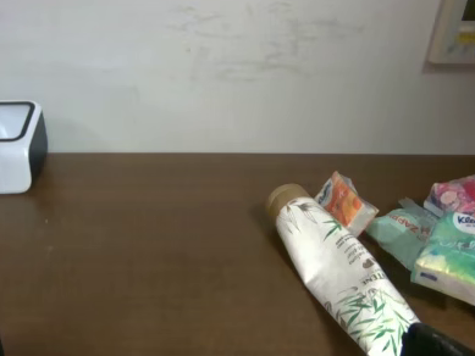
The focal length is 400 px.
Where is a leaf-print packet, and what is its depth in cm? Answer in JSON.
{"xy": [344, 279], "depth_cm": 32.6}
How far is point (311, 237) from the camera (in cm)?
36.9
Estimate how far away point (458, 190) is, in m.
0.40
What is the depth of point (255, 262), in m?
0.39
